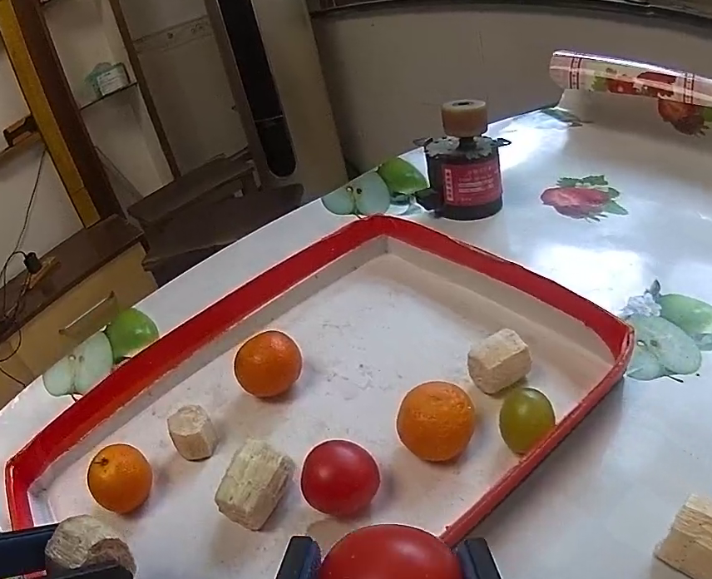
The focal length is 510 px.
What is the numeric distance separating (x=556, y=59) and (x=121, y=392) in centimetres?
52.5

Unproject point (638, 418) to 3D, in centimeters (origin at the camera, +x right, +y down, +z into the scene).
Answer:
(13.5, 5.5, 21.2)

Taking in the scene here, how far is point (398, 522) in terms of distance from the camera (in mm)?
195

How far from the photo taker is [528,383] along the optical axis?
0.796 ft

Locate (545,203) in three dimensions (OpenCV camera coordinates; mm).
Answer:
(151, -76, 398)

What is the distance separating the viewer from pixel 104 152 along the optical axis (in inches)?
71.96

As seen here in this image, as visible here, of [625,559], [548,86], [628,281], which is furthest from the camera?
[548,86]

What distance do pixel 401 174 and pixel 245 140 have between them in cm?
187.8

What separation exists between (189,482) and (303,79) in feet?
6.175

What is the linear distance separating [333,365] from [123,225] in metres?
1.782

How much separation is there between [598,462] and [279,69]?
186.9cm

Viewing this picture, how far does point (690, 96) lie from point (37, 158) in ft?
6.701

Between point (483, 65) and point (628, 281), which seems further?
point (483, 65)

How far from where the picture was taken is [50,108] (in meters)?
1.602

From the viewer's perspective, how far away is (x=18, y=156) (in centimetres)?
163.5

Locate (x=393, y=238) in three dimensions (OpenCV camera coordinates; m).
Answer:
(0.026, -0.036, 0.357)

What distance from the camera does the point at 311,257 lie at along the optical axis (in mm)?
342

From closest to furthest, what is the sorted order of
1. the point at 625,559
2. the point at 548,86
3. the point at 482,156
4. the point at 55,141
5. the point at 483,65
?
the point at 625,559 → the point at 482,156 → the point at 548,86 → the point at 483,65 → the point at 55,141

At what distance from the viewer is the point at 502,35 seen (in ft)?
4.608

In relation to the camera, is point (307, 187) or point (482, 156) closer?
point (482, 156)

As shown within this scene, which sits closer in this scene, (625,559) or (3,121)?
(625,559)

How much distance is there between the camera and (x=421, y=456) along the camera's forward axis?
0.210 meters

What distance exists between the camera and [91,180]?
1807mm
